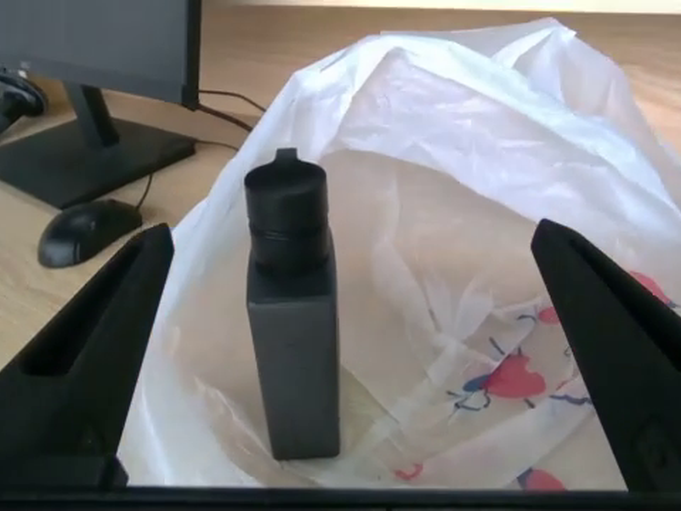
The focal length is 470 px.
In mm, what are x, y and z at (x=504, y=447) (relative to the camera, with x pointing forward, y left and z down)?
(225, -79, 93)

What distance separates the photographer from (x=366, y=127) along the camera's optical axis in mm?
256

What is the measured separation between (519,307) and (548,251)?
210 mm

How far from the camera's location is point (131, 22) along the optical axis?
36.4 centimetres

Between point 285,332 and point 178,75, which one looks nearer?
point 285,332

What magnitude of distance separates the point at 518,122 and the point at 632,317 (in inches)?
6.82

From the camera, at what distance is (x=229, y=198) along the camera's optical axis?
20.2 centimetres

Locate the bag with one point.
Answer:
(466, 185)

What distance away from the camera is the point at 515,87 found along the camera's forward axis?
225 mm

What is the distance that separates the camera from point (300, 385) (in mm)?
188

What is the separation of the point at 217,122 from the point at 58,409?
1.957 ft

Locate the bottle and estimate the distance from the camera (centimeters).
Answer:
(292, 341), 17.3 centimeters

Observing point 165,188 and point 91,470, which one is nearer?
point 91,470

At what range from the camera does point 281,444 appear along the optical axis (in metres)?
0.211

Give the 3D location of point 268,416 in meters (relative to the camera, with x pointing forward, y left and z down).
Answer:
(0.199, 0.031, 0.070)

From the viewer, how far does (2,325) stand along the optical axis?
1.020 ft

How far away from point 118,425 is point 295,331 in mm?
90

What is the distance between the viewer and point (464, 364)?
269mm

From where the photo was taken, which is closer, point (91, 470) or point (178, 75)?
point (91, 470)
